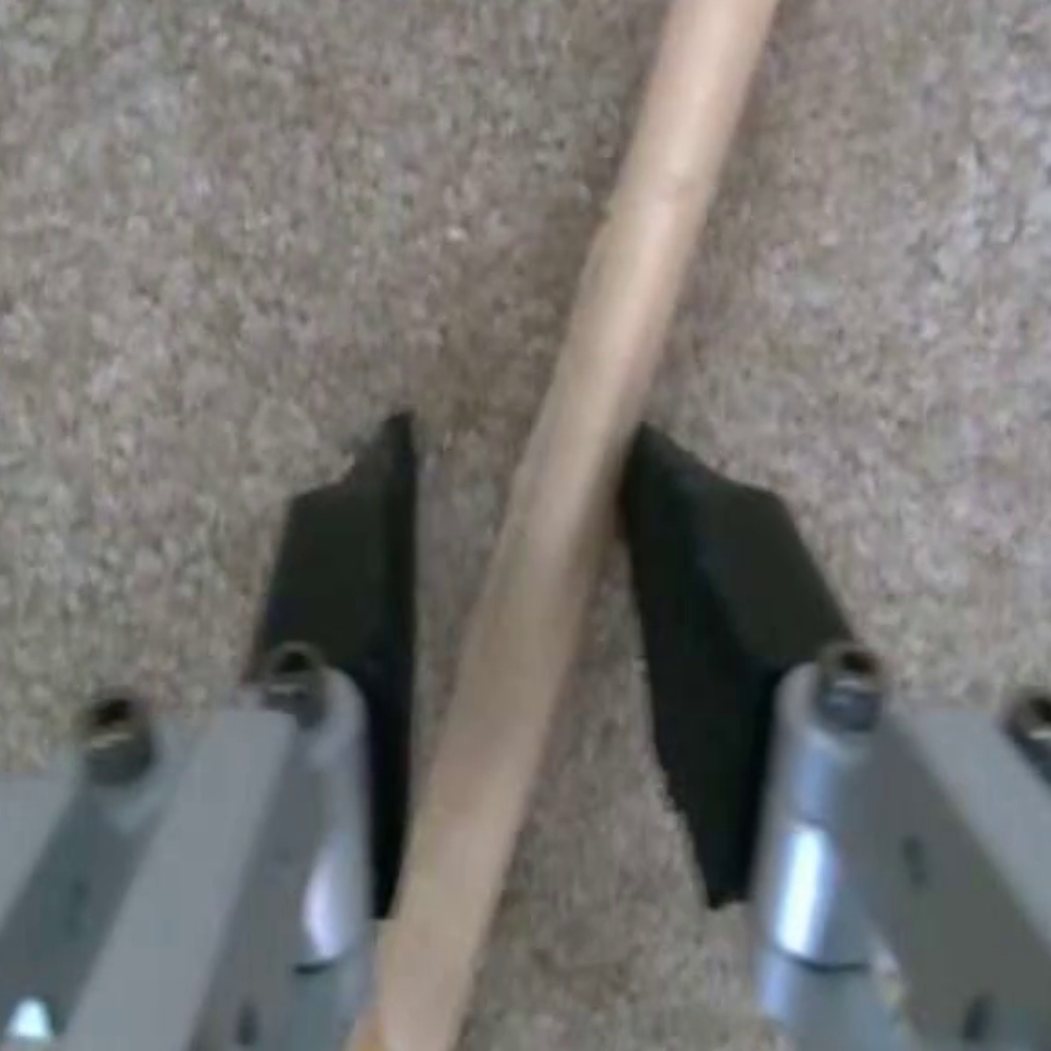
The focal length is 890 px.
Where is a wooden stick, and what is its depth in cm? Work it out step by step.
Pixel: (526, 625)
Edge pixels: (532, 432), (620, 459)
Size in pixels = √((620 − 532)² + (459 − 432)²) = 92 px
True size ≈ 1.3 cm
Distance from the camera = focal length × true size ÷ size in pixels = 890 × 1.3 ÷ 92 = 12.6 cm
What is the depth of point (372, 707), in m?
0.087
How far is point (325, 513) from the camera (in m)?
0.105
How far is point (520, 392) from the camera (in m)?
0.146
